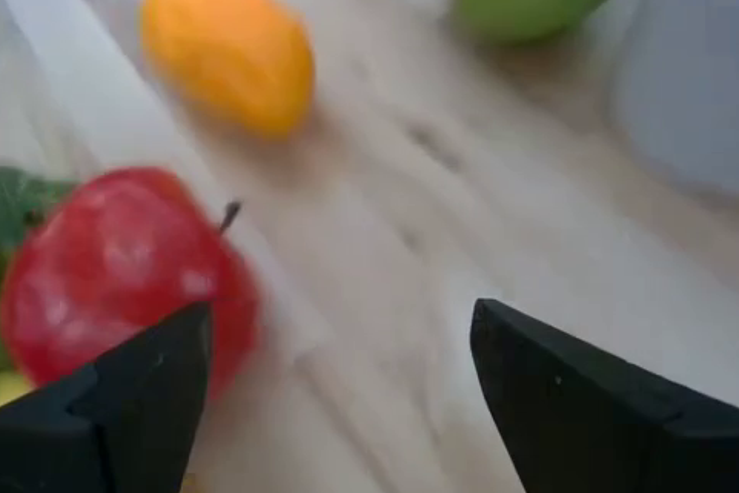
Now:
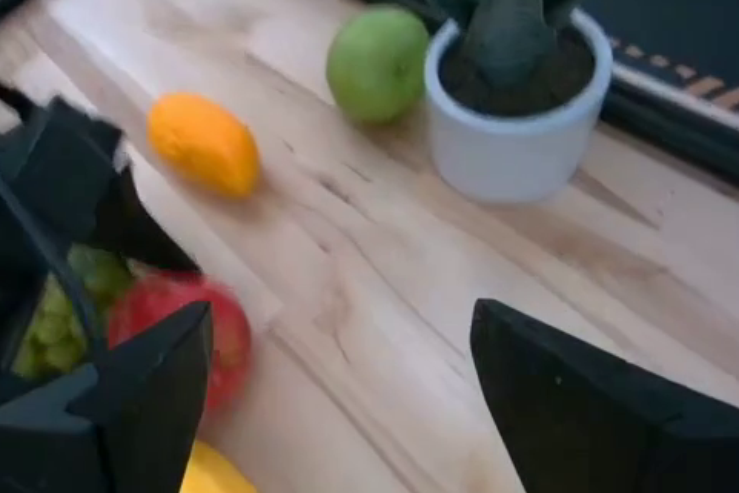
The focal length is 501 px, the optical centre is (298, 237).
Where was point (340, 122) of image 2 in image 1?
[447, 39]
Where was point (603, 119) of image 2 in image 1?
out of view
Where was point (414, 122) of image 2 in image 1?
[576, 49]
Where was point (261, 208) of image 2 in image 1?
[310, 160]
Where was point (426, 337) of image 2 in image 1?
hidden
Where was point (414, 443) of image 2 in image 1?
out of view
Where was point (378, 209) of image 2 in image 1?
[508, 186]
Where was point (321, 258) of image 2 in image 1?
[403, 257]
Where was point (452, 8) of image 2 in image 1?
out of view
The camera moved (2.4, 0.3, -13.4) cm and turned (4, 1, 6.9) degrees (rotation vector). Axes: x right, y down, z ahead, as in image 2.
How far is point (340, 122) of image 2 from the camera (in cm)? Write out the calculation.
Same point in image 1: (447, 39)
Lens distortion: small
With the camera's turn undone = (447, 39) rotated by (-4, -1, -6.9) degrees = (412, 64)
Disparity in x = 412 - 340 = 72 px
Pixels from centre = 412 - 298 = 114 px
Depth = (focal length * move right - pixels from centre * move ahead) / disparity = (501 * 2.4 - 114 * (-13.4)) / 72 = (1202.4 - (-1527.6)) / 72 = 2730 / 72 = 37.9 cm
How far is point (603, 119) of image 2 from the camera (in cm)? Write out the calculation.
Same point in image 1: out of view, so can't triangulate
Depth ~ 31.5 cm
